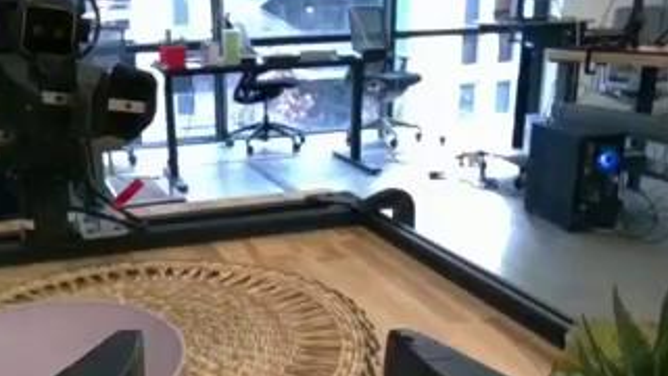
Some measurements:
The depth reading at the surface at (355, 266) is 0.70 m.
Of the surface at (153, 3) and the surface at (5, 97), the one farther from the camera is the surface at (153, 3).
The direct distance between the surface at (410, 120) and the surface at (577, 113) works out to 1.46 m.
